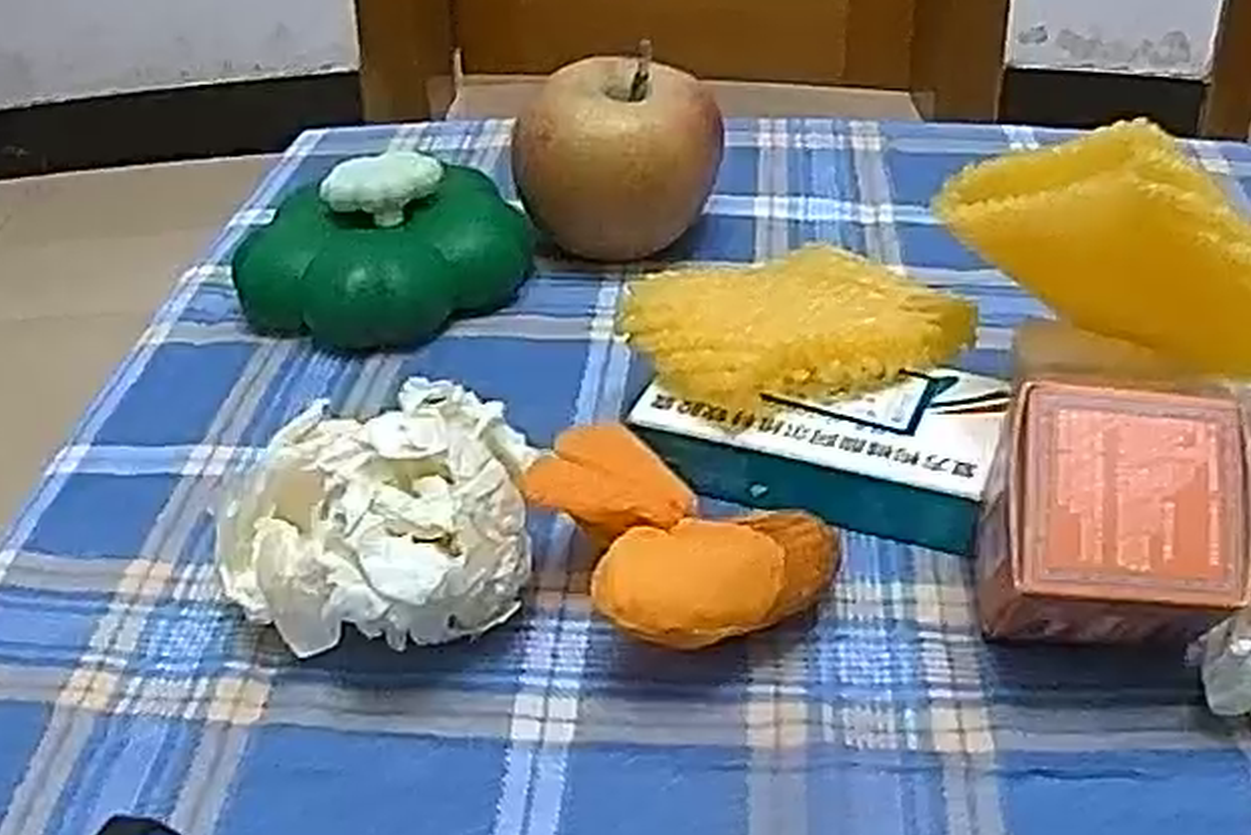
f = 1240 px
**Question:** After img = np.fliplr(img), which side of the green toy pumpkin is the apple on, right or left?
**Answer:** left

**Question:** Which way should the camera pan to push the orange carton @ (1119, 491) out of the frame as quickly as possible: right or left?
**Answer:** left

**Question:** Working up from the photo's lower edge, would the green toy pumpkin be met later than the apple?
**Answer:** no

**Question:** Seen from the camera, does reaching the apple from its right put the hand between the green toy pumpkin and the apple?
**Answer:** no

